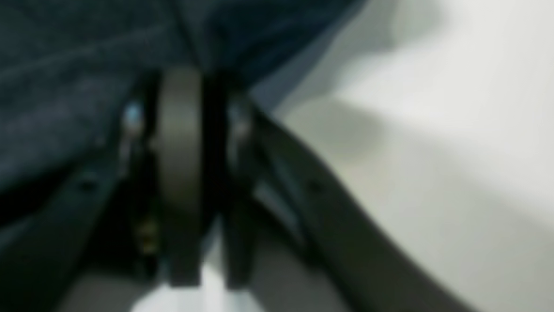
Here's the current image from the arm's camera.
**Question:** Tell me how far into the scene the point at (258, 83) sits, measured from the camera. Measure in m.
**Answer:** 0.120 m

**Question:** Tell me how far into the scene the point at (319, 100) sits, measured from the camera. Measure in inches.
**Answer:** 4.8 in

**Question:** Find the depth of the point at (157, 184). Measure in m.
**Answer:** 0.096 m

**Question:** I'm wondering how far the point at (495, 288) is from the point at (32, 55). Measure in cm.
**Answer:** 12.1 cm

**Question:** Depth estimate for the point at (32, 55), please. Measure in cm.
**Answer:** 12.3 cm

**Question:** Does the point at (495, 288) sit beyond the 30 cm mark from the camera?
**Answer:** no

